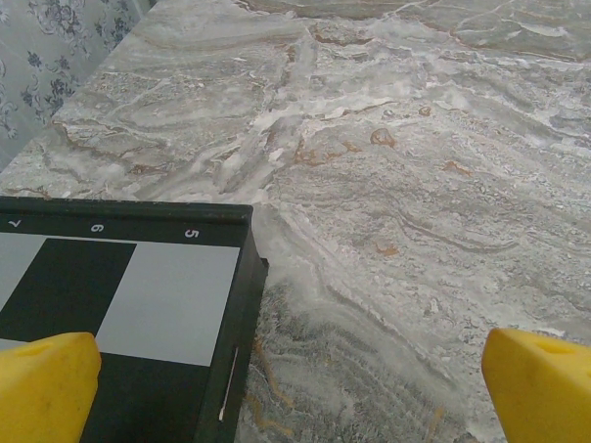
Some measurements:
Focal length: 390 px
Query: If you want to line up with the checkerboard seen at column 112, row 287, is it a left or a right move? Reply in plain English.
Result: That's left.
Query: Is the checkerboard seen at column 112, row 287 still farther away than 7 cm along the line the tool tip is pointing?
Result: No
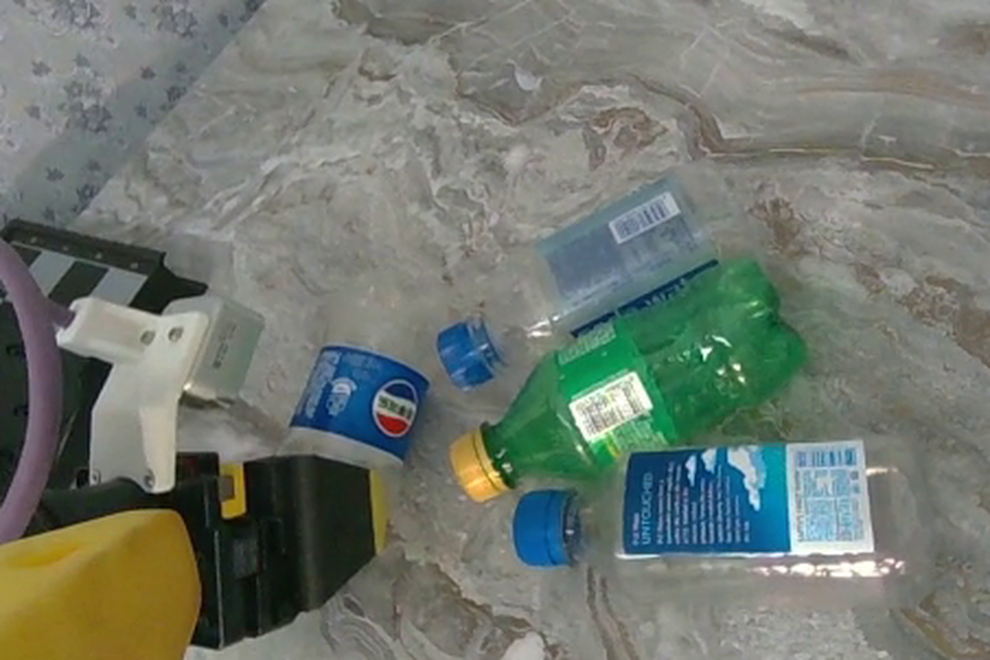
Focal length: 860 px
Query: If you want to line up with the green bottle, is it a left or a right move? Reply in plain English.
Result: That's right.
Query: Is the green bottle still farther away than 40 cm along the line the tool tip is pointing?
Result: No
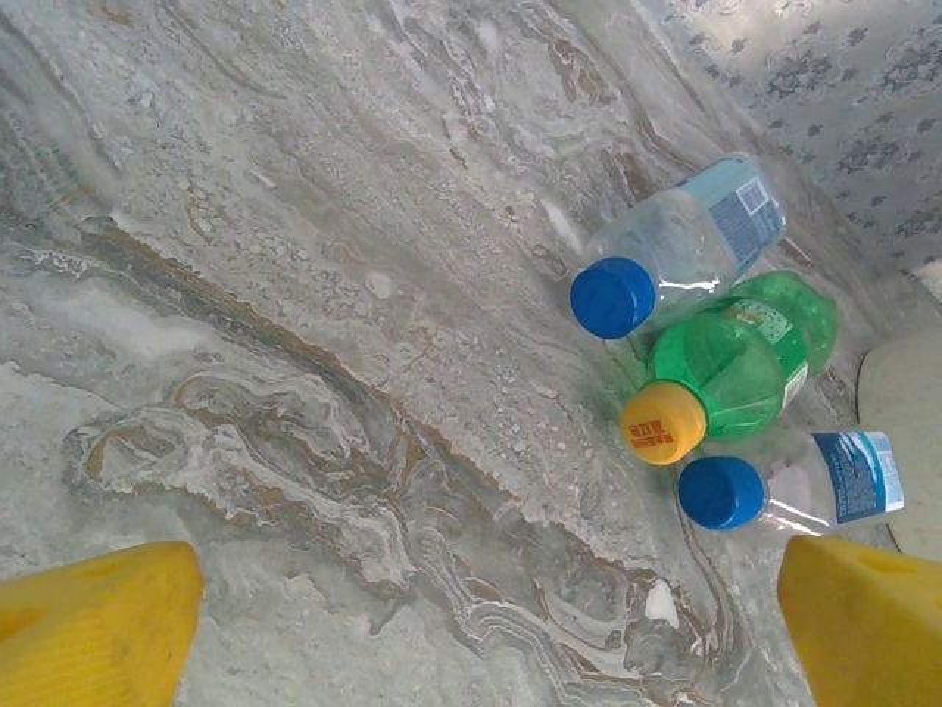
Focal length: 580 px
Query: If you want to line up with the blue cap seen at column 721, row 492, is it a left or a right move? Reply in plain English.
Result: That's right.
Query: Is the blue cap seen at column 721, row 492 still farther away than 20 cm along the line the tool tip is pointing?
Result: No
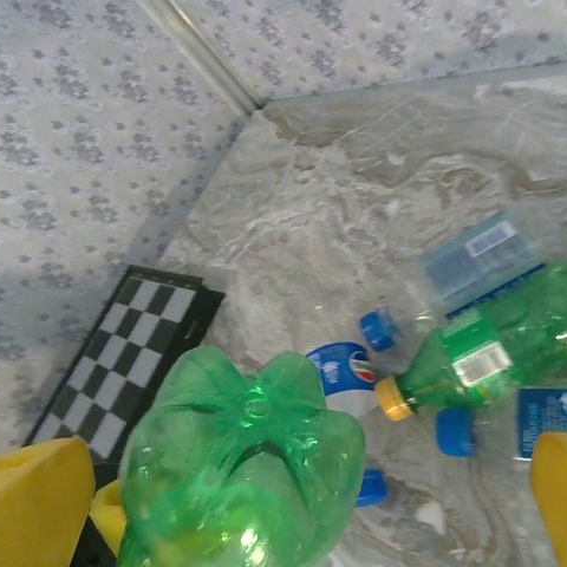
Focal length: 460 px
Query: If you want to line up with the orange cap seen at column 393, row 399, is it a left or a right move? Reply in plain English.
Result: That's right.
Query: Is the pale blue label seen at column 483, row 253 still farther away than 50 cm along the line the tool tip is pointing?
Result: No
